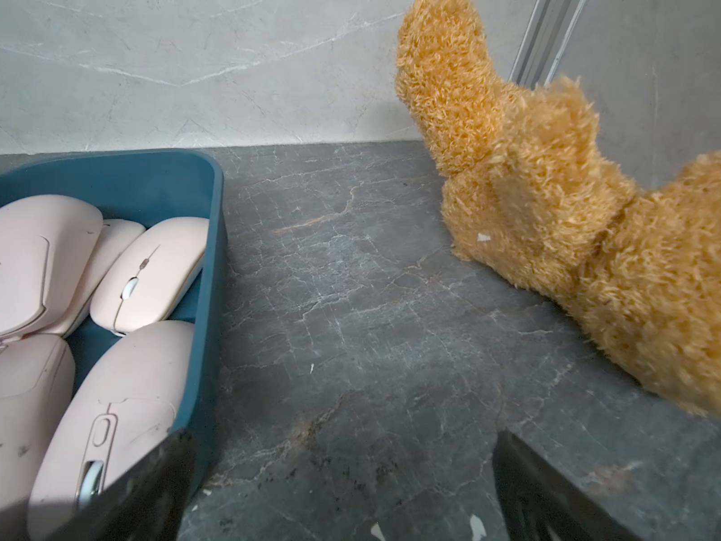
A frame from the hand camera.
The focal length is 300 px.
What is the depth value of the surface at (484, 353)? -> 0.21 m
What is the depth value of the surface at (326, 116)? -> 0.41 m
What is the depth value of the surface at (351, 150)? -> 0.39 m
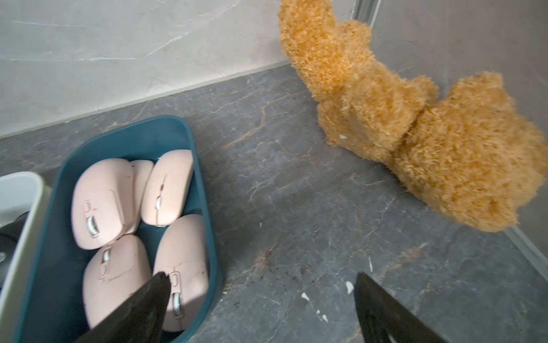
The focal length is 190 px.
What is the depth value of the surface at (443, 295)? -> 0.19 m
What is the depth value of the surface at (453, 280)? -> 0.20 m
What is the depth value of the surface at (235, 151)? -> 0.30 m
